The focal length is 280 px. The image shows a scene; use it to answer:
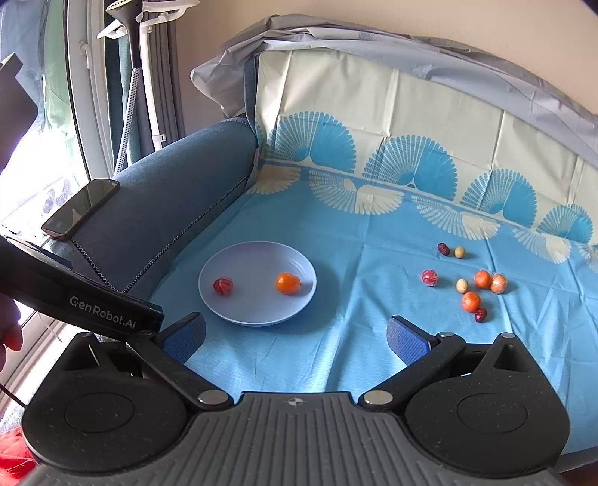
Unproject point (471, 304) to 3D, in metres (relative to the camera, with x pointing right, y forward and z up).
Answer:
(0.305, 0.414, -0.095)

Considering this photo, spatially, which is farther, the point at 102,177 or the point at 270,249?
the point at 102,177

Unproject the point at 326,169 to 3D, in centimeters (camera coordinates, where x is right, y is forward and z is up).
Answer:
(8.1, 76.1, 22.7)

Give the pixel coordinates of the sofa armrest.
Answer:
(179, 180)

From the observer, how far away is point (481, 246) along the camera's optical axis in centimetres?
56.7

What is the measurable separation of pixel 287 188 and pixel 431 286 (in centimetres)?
44.9

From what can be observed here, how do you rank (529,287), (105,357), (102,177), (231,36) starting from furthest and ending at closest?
(102,177) > (231,36) > (529,287) > (105,357)

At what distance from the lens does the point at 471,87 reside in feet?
1.751

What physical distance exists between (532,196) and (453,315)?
530 mm

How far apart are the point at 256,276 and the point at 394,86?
1.935ft

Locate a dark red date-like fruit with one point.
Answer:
(480,315)

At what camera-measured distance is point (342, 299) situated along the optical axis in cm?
45.5

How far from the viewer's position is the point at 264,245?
0.526 m

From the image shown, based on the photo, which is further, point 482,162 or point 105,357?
point 482,162

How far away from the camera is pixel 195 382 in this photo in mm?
63

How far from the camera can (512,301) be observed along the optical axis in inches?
17.08

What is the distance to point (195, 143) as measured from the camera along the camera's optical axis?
0.606m

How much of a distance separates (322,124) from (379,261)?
41.5cm

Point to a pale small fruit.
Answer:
(462, 285)

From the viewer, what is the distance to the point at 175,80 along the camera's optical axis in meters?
0.913
